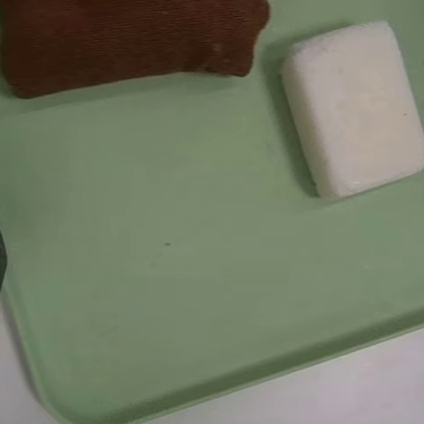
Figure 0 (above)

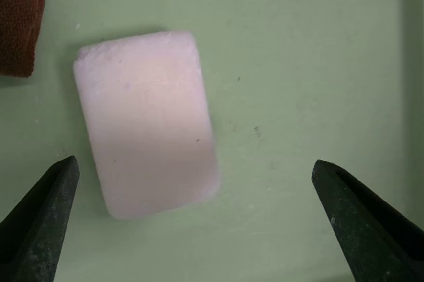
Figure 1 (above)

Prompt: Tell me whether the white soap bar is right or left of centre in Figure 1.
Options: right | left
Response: left

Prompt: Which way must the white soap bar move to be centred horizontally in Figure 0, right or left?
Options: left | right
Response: left

